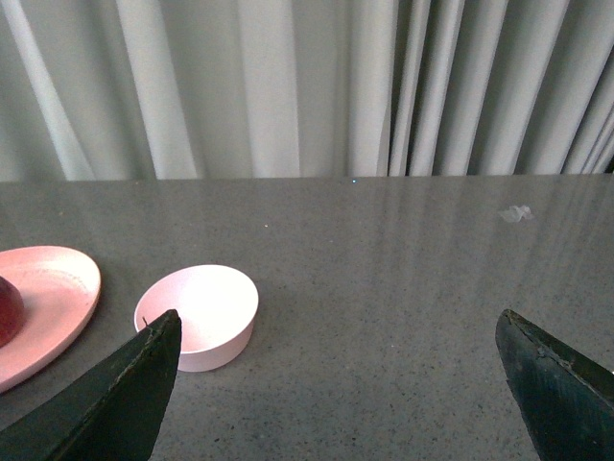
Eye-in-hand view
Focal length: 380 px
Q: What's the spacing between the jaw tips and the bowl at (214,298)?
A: 36.6 centimeters
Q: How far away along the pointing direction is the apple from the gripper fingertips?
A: 23.0 centimeters
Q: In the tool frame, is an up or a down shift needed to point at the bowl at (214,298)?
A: down
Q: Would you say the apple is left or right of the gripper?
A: left
